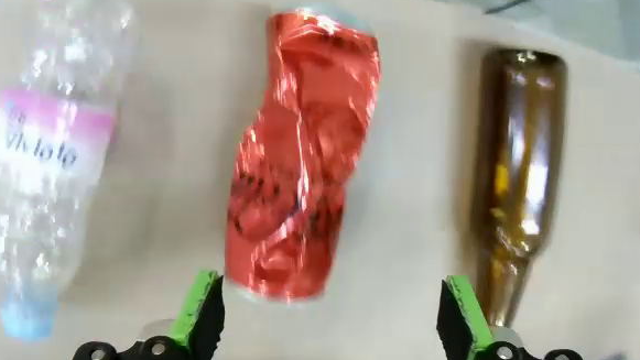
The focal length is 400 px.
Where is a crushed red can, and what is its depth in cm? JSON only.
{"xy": [300, 148], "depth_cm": 16.0}
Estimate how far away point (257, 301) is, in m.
0.225
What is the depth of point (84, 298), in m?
0.202
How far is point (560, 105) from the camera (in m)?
0.192
